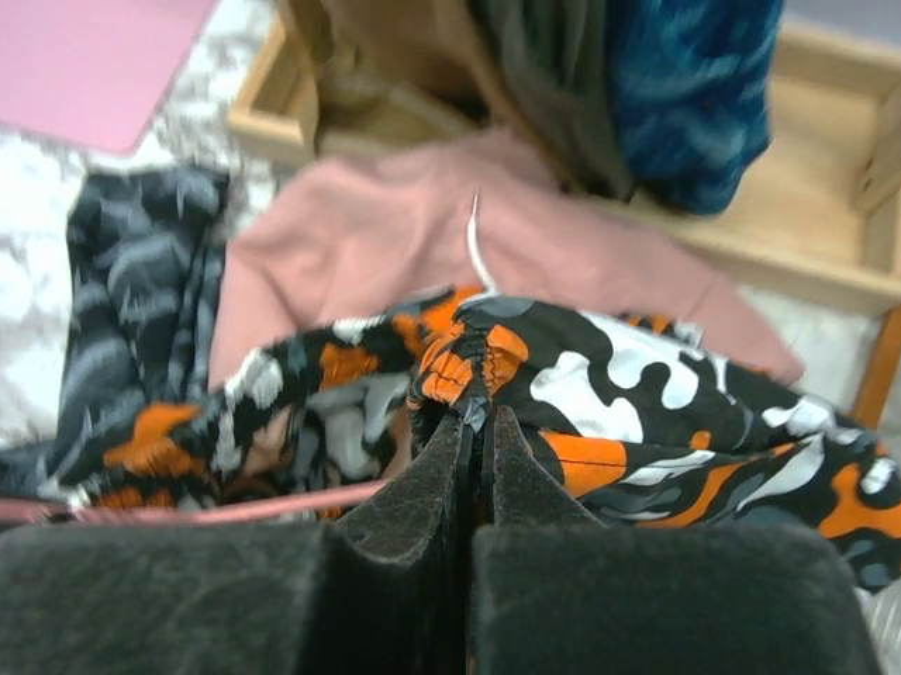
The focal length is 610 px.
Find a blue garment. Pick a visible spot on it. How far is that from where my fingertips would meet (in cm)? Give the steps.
Where the fingertips would meet: at (487, 418), depth: about 14.9 cm
Blue garment: at (690, 48), depth: about 26.1 cm
Forward = object depth - fingertip depth = 26.1 - 14.9 = 11.2 cm
Right of the fingertips: about 8.4 cm
Down from the fingertips: about -14.5 cm
Total distance = sqrt(forward^2 + right^2 + down^2) = sqrt(11.2^2 + 8.4^2 + (-14.5)^2) = 20.2 cm
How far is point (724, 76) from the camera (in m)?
0.28
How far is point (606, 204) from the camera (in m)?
0.46
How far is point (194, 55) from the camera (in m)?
0.59
